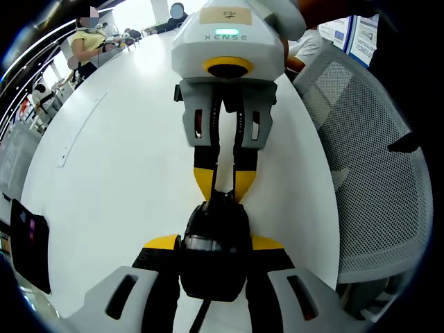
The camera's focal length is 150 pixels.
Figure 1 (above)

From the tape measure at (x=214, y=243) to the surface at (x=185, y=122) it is 10.8 centimetres.
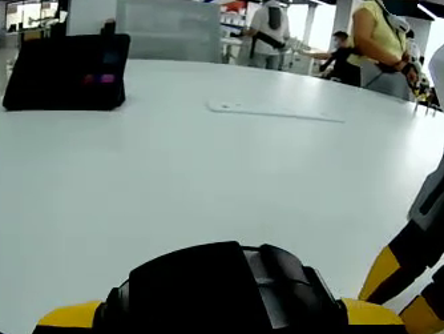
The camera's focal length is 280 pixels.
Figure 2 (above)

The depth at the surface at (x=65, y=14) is 428.8 centimetres.
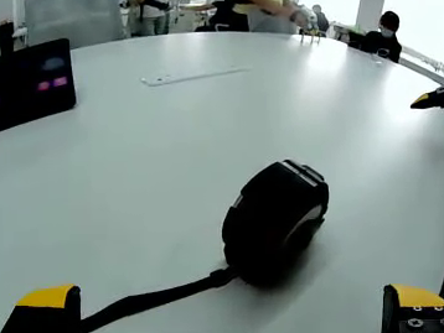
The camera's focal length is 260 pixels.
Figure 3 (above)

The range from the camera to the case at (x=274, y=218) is 15.9 centimetres.
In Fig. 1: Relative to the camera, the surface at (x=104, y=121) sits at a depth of 27.3 centimetres.
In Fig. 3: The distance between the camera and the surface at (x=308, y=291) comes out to 19.2 centimetres.
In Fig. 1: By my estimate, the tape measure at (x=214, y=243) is 7.4 centimetres from the camera.
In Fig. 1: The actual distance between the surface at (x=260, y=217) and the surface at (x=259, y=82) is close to 14.4 centimetres.
